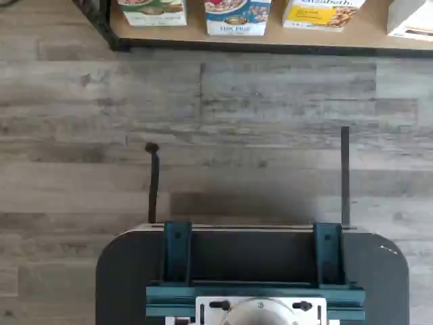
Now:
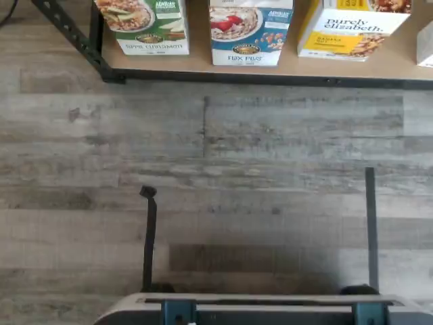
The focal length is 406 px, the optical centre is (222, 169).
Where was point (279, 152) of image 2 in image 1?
[266, 113]
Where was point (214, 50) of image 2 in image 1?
[208, 21]
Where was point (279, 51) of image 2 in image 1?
[264, 22]
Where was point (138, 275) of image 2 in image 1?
[144, 218]
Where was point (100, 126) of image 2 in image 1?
[109, 90]
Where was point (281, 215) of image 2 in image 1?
[267, 168]
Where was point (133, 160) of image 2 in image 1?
[138, 120]
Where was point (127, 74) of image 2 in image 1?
[132, 43]
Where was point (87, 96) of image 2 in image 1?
[97, 63]
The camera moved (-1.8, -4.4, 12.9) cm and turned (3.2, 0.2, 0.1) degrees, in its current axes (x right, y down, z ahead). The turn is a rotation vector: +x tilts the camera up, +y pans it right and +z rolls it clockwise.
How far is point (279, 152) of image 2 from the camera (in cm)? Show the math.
Same point in image 1: (266, 113)
Lens distortion: small
With the camera's turn undone = (266, 113) rotated by (-3.2, -0.2, -0.1) degrees = (264, 136)
Shift in y = 136 - 152 = -16 px
Pixels from centre = 136 - 169 = -33 px
Depth = (focal length * move down - pixels from centre * move ahead) / shift = (406 * (-4.4) - (-33) * 12.9) / (-16) = (-1786.4 - (-425.7)) / (-16) = -1360.7 / (-16) = 85.0 cm
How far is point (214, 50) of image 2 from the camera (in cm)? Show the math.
Same point in image 1: (208, 21)
Lens distortion: small
With the camera's turn undone = (208, 21) rotated by (-3.2, -0.2, -0.1) degrees = (207, 46)
Shift in x = 207 - 214 = -7 px, too small to triangulate
Depth by eye: about 72.9 cm
